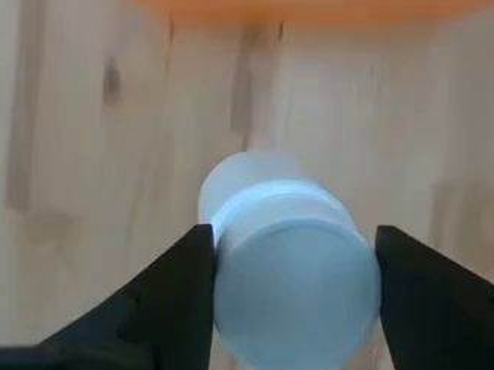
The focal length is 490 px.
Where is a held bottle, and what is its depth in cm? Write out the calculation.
Location: (283, 282)
Edge pixels: (217, 273), (373, 250)
Span in the image = √((373 - 217)² + (273 - 250)²) = 158 px
True span ≈ 3.1 cm
Depth = focal length · true span / span in the image = 490 · 3.1 / 158 = 9.6 cm
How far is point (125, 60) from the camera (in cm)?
24.5
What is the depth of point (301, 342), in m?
0.100
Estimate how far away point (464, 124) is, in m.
0.260
